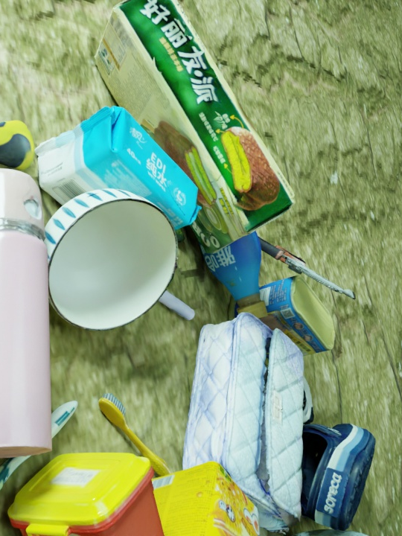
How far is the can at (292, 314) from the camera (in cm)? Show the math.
Endpoints: (274, 281), (328, 351)
Physical size ≈ 10.2 cm
Apparent size = sqrt((328 - 274)^2 + (351 - 281)^2) = 88 px
Focal length ≈ 680 px
Depth = focal length * physical size / apparent size = 680 * 10.2 / 88 = 78.8 cm
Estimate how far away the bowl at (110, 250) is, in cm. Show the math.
Endpoints: (108, 188), (108, 329)
Physical size ≈ 11.6 cm
Apparent size = 329 - 188 = 141 px
Depth = focal length * physical size / apparent size = 680 * 11.6 / 141 = 55.9 cm
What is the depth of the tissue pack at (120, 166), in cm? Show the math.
Endpoints: (35, 150), (196, 186)
Physical size ≈ 14.8 cm
Apparent size = sqrt((196 - 35)^2 + (186 - 150)^2) = 165 px
Depth = focal length * physical size / apparent size = 680 * 14.8 / 165 = 61.0 cm
